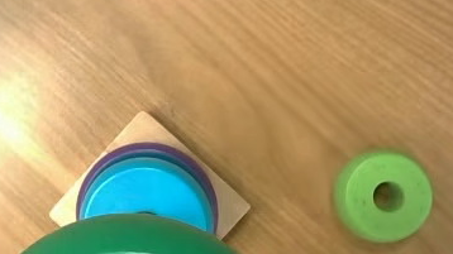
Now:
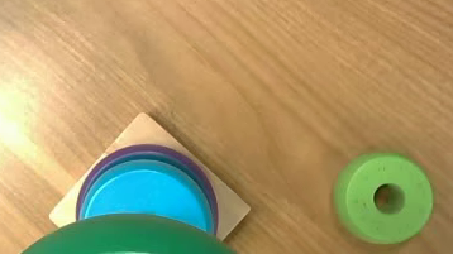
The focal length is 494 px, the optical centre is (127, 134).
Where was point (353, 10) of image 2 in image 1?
[353, 9]
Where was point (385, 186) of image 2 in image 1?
[384, 184]
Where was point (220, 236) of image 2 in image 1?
[220, 235]
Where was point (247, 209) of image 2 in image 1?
[247, 207]
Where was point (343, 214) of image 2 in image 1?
[343, 212]
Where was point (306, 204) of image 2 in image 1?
[306, 202]
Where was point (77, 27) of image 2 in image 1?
[78, 25]
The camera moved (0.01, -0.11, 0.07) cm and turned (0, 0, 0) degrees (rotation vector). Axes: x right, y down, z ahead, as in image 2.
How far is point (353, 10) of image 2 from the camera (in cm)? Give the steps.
Same point in image 1: (353, 9)
Lens distortion: small
With the camera's turn undone = (353, 9) rotated by (0, 0, 0) degrees = (353, 9)
Disparity in y = 9 − 10 = -1 px, too small to triangulate
Depth ≈ 29.4 cm
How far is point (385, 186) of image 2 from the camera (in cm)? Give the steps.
Same point in image 1: (384, 184)
Lens distortion: small
With the camera's turn undone = (384, 184) rotated by (0, 0, 0) degrees = (384, 184)
Disparity in y = 184 − 186 = -2 px, too small to triangulate
Depth ≈ 28.0 cm
